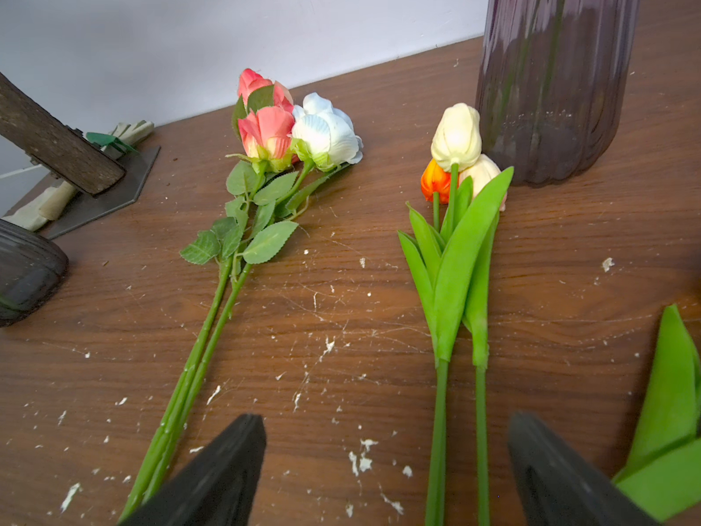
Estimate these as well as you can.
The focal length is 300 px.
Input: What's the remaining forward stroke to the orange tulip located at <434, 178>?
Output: 18.4 cm
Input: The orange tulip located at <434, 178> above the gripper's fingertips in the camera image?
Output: yes
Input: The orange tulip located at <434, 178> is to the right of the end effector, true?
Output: yes
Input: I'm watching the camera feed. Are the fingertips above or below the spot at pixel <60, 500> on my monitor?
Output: above
